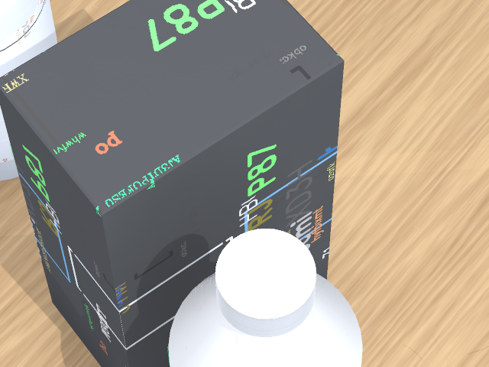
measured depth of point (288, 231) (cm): 59
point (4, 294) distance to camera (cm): 66
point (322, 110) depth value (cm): 53
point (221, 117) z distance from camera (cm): 50
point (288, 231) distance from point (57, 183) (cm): 11
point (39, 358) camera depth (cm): 64
